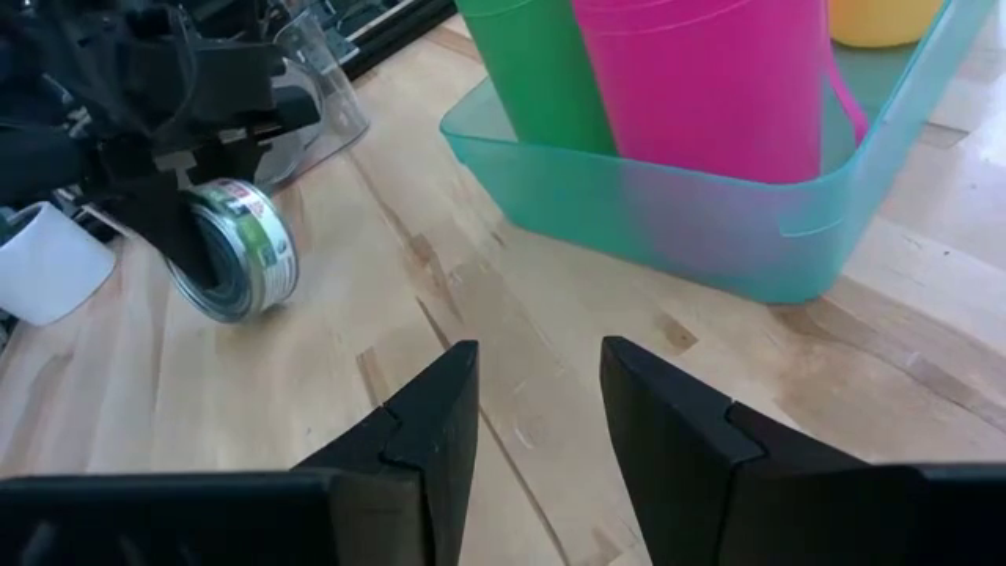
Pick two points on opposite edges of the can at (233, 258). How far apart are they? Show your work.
Real span ≈ 7.9 cm
Edges: (197, 185), (260, 312)
Span in pixels = √((260 - 197)² + (312 - 185)²) = 142 px
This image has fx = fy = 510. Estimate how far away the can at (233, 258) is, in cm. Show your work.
Depth = focal length × real span / span in pixels = 510 × 7.9 / 142 = 28.4 cm
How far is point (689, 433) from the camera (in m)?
0.068
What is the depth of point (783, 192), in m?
0.148
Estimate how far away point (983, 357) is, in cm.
15.5
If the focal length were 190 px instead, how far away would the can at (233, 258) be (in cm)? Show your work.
Depth = focal length × real span / span in pixels = 190 × 7.9 / 142 = 10.6 cm
